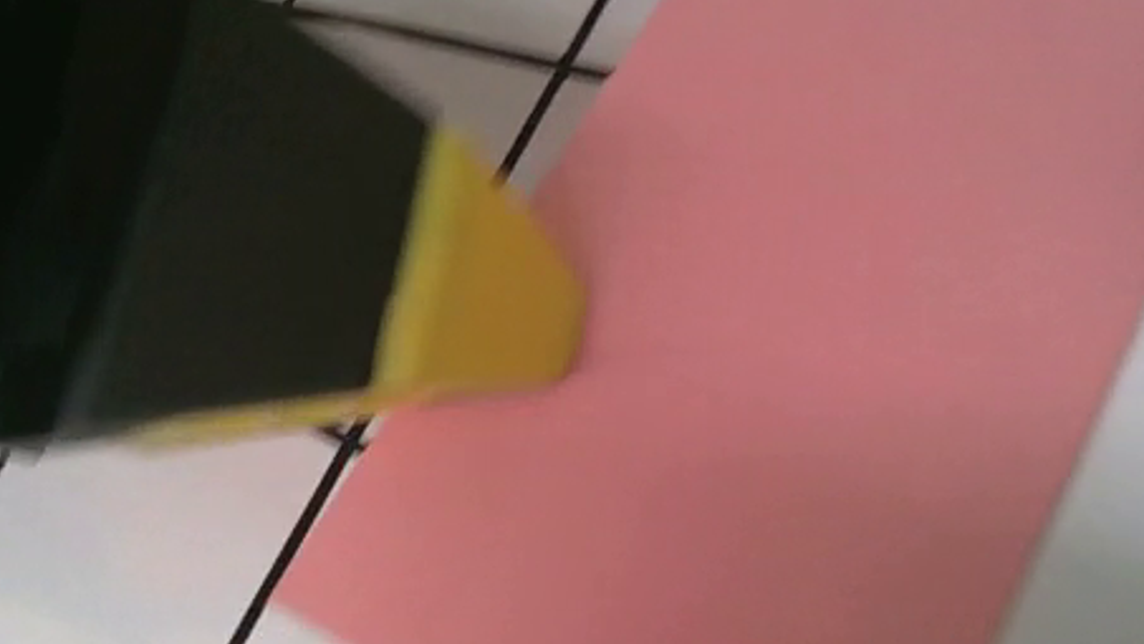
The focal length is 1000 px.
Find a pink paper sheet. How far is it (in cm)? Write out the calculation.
Position in the image: (867, 203)
Endpoints: (582, 131), (1085, 437)
Apparent size = √((1085 − 582)² + (437 − 131)²) = 589 px
True size ≈ 11.3 cm
Distance = focal length × true size ÷ apparent size = 1000 × 11.3 ÷ 589 = 19.2 cm
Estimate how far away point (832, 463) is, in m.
0.17
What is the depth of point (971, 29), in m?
0.19
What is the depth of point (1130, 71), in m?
0.18
